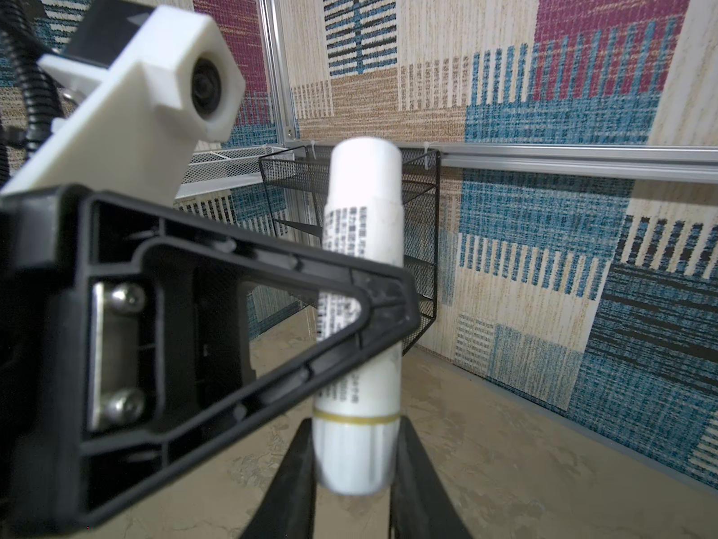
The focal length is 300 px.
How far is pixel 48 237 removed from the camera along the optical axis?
0.06 m

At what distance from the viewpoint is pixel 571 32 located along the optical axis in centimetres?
35.2

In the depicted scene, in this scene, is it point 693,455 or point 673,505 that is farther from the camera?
point 693,455

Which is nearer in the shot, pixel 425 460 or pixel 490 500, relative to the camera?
pixel 425 460

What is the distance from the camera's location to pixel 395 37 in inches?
18.95

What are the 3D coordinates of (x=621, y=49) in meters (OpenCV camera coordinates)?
(0.287, -0.225, 0.331)

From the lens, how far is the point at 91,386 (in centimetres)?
6.0

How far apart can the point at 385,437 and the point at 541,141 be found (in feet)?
1.50

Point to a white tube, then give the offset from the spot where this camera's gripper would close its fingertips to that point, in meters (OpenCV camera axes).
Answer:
(362, 223), offset (0.003, -0.061, -0.011)

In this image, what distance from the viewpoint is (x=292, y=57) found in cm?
63.5

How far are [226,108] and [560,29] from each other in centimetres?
42.7

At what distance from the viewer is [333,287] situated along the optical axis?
0.246ft

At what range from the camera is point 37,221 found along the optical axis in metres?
0.06

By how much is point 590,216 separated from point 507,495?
0.36 metres

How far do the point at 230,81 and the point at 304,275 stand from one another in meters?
0.09

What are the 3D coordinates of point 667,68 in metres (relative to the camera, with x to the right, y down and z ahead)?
(0.321, -0.196, 0.316)

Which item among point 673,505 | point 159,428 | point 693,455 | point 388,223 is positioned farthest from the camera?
point 693,455

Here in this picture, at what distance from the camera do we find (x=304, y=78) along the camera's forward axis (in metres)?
0.63
